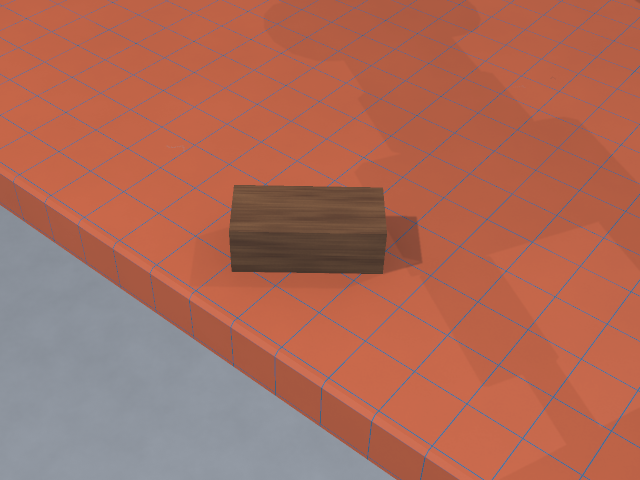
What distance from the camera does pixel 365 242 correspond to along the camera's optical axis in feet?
1.173

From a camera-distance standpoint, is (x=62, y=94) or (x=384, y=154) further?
(x=62, y=94)

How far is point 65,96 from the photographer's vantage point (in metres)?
0.462

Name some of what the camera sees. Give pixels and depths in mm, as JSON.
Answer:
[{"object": "block", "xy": [307, 229], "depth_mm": 355}]

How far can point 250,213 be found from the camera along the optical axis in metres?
0.361

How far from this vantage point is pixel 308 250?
36.1 cm

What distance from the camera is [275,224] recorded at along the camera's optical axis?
35.7cm

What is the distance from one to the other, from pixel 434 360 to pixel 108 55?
27.5 centimetres

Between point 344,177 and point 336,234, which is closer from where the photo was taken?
point 336,234

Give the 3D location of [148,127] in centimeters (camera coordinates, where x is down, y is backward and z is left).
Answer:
(-5.8, -44.3, 8.9)

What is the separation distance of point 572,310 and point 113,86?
0.271m

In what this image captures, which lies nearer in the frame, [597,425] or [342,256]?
[597,425]

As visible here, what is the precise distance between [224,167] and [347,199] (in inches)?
3.16

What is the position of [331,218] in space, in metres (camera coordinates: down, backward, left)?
(-0.009, -0.360, -0.005)

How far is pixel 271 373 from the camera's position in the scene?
1.143 feet

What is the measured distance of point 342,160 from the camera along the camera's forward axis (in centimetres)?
42.7

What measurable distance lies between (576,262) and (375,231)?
95 mm

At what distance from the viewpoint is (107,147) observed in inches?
16.94
